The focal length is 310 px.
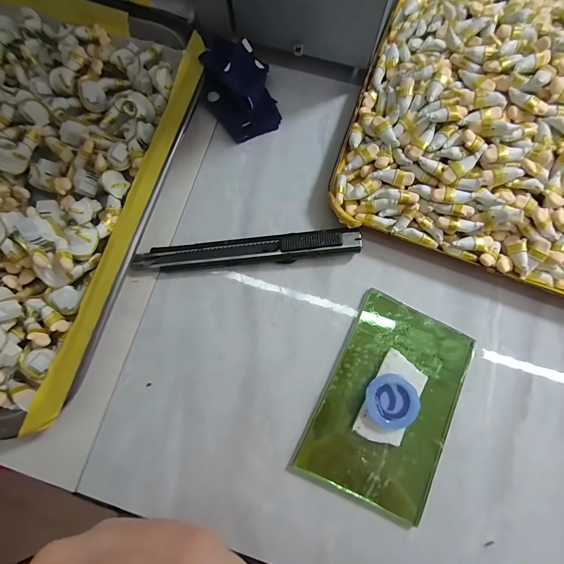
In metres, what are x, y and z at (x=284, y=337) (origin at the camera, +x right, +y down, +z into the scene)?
(0.001, 0.032, 0.181)

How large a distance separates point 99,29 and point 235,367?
233mm

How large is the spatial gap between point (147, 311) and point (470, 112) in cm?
21.2

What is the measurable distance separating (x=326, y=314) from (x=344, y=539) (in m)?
0.116

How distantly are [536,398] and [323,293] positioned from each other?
0.129 m

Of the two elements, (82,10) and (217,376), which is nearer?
(217,376)

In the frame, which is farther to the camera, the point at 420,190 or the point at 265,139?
the point at 265,139

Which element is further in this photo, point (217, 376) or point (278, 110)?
point (278, 110)

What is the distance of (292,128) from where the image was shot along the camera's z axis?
20.6cm

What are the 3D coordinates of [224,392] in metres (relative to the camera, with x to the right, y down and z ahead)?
(-0.033, 0.063, 0.178)

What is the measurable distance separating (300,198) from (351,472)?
15.7cm

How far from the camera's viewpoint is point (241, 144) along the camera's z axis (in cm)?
20.4

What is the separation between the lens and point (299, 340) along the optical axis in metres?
0.181

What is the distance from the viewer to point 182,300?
0.618 ft

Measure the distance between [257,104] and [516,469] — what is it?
0.835 feet

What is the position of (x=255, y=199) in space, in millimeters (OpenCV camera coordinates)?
(-17, -52, 199)

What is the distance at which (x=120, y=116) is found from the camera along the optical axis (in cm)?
19.2

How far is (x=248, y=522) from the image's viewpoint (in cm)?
16.6

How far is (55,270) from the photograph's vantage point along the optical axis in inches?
6.54

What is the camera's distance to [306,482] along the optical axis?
169 millimetres

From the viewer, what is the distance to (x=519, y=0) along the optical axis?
0.194m
